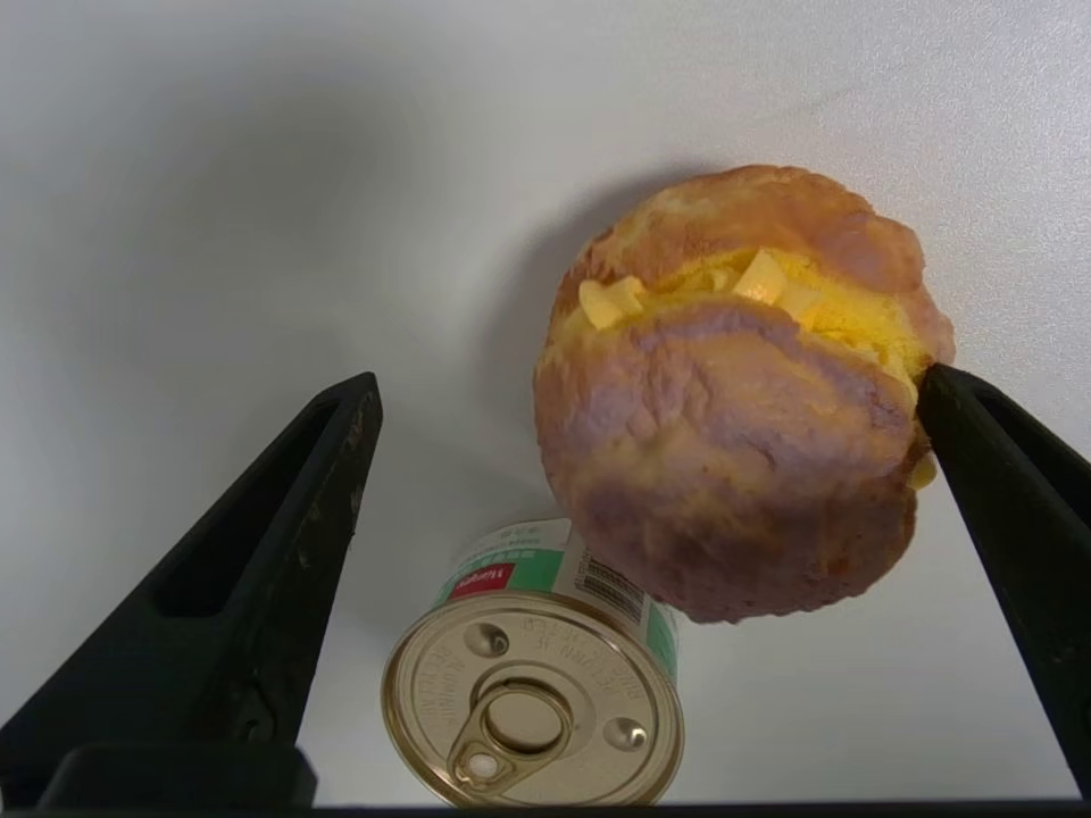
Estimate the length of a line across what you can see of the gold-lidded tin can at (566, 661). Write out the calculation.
True size ≈ 6.2 cm
Edge pixels: (387, 663), (675, 661)
Size in pixels = √((675 − 387)² + (663 − 661)²) = 288 px
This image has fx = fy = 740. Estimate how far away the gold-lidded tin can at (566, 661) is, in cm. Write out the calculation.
Depth = focal length × true size / size in pixels = 740 × 6.2 / 288 = 15.9 cm
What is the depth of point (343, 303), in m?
0.172
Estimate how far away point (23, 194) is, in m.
0.175
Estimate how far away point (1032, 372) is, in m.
0.154
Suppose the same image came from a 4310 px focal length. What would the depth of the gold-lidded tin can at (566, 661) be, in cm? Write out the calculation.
Depth = focal length × true size / size in pixels = 4310 × 6.2 / 288 = 92.8 cm
